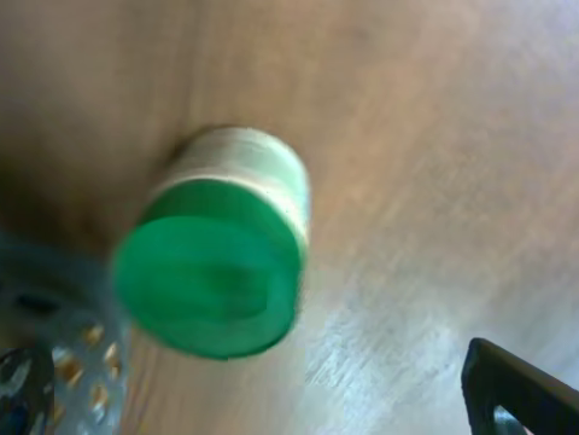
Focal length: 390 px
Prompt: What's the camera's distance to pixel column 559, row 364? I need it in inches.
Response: 10.1

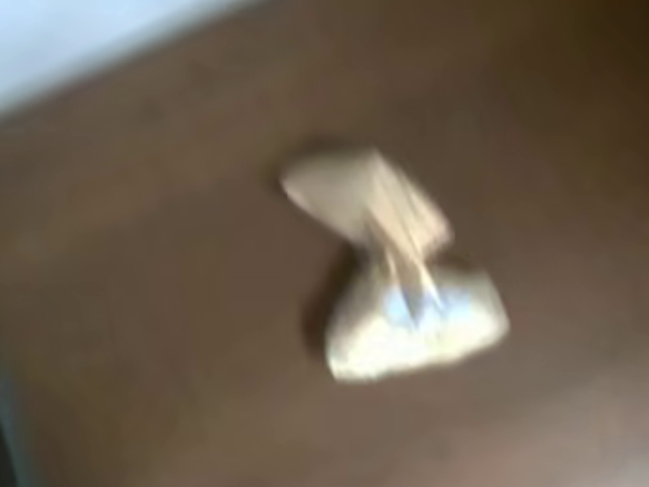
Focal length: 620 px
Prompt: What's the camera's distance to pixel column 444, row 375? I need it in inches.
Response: 18.4

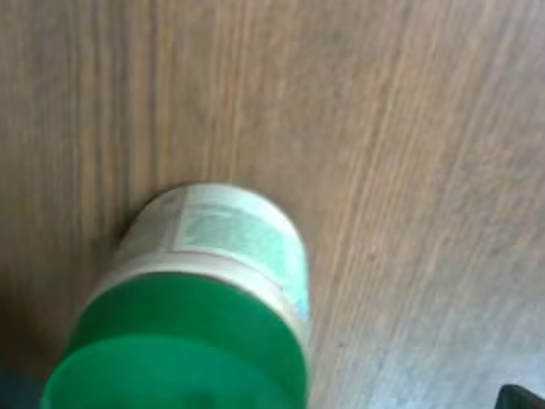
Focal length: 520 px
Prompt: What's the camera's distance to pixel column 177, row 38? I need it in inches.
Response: 6.3

